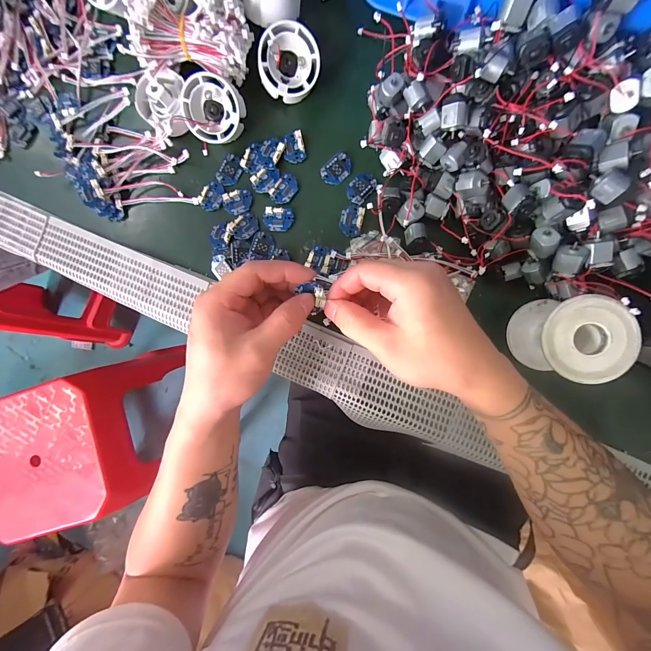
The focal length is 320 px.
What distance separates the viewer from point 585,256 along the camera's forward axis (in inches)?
9.49

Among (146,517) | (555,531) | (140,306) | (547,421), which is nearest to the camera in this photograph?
(547,421)

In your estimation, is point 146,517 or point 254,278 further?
point 146,517

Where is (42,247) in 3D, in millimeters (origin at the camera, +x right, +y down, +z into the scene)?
(-317, -87, 355)

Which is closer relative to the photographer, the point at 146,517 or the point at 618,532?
the point at 618,532

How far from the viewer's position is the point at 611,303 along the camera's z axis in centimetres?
22.7

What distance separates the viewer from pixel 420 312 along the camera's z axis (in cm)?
19.8

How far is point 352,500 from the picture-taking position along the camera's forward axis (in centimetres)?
35.4

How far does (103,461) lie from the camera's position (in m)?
0.627

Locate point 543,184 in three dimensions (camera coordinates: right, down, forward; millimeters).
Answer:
(166, -108, 241)

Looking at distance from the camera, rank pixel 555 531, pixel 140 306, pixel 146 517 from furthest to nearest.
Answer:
pixel 140 306 > pixel 146 517 > pixel 555 531

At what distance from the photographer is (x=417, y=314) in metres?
0.198

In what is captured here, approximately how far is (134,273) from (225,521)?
27.1 cm

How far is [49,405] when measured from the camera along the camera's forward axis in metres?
0.632

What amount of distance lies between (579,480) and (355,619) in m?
0.184

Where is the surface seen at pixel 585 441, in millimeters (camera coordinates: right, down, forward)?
(179, 80, 218)

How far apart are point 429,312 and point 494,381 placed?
62mm

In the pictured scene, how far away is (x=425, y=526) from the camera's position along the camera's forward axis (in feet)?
1.117

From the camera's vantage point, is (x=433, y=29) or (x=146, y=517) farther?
(x=146, y=517)

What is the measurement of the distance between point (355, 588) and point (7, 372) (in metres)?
1.537

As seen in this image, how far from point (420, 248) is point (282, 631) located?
11.94 inches

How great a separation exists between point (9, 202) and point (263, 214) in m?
0.297

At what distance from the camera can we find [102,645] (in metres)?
0.214
